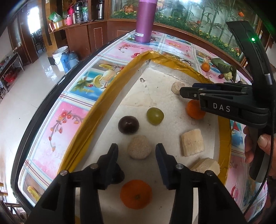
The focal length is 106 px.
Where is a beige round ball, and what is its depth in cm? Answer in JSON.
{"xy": [139, 149], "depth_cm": 12.1}
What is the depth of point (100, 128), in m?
0.133
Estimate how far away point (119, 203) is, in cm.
9.7
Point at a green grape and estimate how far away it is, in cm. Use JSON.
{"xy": [154, 116], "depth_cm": 14.3}
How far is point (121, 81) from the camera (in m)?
0.142
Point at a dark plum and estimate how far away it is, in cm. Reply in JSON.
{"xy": [128, 124], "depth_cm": 12.9}
